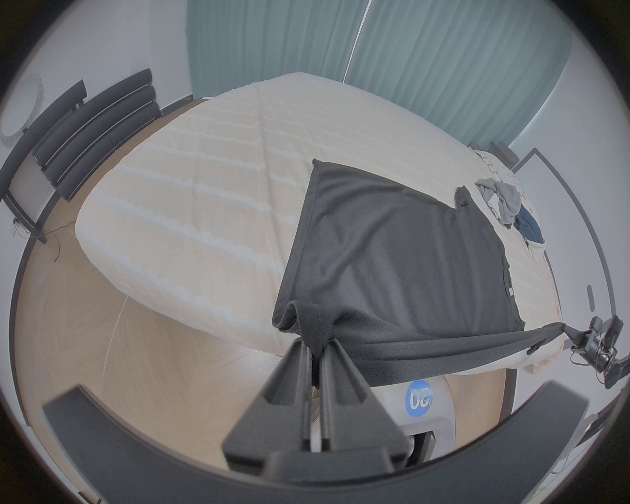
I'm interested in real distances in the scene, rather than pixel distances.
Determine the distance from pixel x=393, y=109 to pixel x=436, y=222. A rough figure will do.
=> Looks like 91 centimeters.
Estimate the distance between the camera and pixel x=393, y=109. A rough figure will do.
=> The camera is 75 centimeters from pixel x=393, y=109.
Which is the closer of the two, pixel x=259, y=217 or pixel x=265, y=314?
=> Pixel x=265, y=314 is closest.
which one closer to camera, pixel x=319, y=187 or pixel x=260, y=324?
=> Pixel x=260, y=324, it seems.
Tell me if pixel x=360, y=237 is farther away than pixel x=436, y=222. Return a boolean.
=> False
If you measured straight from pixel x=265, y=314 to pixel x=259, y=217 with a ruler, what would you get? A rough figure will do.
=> Estimated: 13 centimeters.
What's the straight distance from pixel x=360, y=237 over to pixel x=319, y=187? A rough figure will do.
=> It comes to 11 centimeters.
